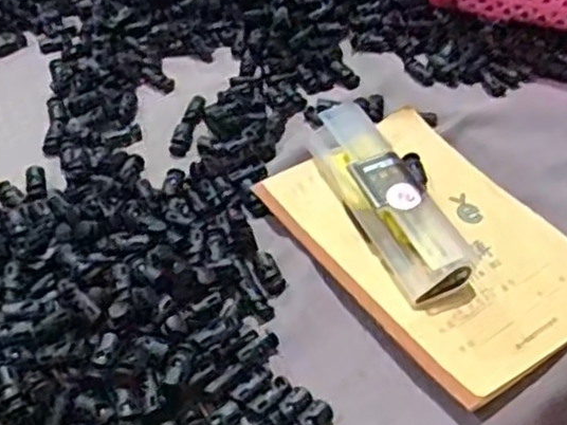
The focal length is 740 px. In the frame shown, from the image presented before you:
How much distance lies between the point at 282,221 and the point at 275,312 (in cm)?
6.9

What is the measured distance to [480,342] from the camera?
0.431 meters

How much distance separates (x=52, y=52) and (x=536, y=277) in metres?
0.422

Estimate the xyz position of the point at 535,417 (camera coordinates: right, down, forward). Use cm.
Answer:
(14.4, 11.7, 42.3)

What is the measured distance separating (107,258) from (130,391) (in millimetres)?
86

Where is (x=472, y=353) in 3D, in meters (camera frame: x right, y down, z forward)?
(0.108, 0.081, 0.425)

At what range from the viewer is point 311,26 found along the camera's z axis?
0.619 meters

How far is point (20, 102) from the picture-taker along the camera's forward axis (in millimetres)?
576

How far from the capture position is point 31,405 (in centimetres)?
38.2

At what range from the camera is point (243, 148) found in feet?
1.746

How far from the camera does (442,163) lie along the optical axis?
52.6cm

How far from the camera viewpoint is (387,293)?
45.3cm

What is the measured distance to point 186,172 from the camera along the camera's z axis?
1.722ft

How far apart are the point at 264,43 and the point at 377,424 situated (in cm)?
33.9

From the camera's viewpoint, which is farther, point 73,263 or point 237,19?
point 237,19

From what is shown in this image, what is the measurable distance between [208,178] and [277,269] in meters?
0.091

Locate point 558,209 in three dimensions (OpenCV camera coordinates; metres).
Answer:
(0.186, -0.002, 0.498)

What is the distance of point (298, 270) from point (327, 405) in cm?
9.7

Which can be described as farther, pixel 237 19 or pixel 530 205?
pixel 237 19

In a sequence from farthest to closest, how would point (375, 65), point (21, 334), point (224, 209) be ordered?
point (375, 65) → point (224, 209) → point (21, 334)

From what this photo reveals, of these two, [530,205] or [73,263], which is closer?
[73,263]

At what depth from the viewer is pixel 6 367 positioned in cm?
39.1

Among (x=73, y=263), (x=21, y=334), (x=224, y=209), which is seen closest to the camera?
(x=21, y=334)
